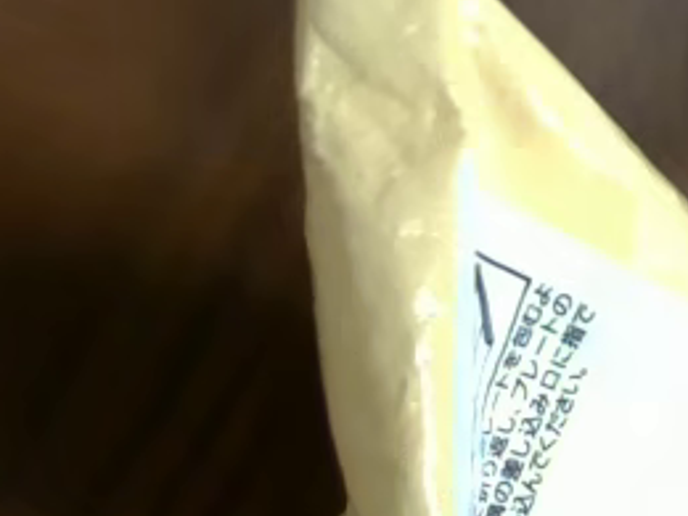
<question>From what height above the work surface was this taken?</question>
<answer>178 millimetres</answer>
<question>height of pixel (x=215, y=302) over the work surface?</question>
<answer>0 millimetres</answer>
